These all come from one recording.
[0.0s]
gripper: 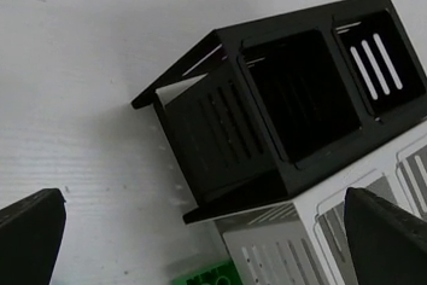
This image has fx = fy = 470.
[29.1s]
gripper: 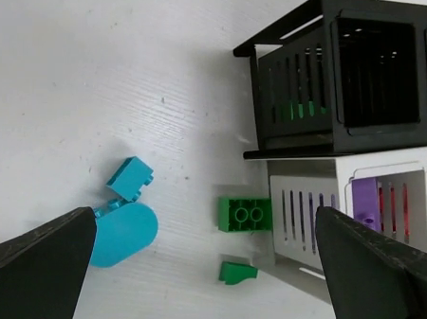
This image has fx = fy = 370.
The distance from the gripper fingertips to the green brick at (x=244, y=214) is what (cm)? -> 19.9 cm.
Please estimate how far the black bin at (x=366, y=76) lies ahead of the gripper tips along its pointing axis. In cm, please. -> 19.2 cm.
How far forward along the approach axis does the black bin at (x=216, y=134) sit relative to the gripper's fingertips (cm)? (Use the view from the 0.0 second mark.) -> 12.9 cm.
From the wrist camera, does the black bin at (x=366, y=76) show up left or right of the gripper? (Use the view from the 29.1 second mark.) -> Right.
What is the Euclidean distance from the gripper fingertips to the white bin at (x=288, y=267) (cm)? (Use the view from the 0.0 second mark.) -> 18.4 cm.
